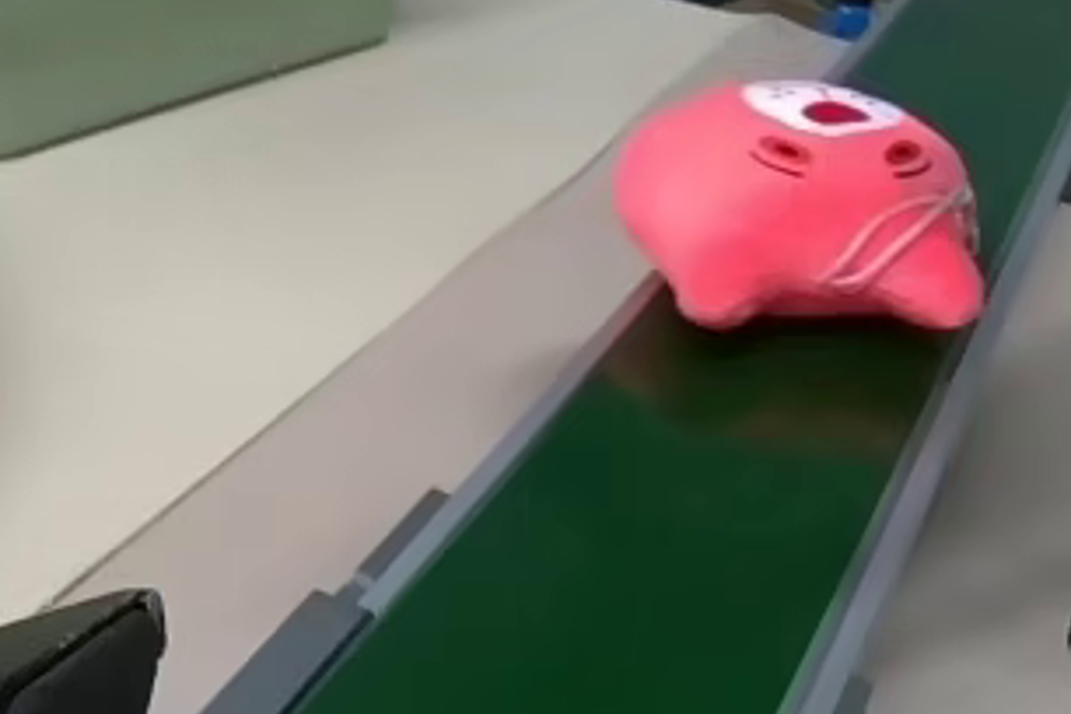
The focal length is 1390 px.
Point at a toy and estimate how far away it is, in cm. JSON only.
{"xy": [775, 197], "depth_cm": 32.5}
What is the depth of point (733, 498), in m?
0.300
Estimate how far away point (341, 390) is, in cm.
44.3
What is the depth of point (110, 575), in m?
0.365
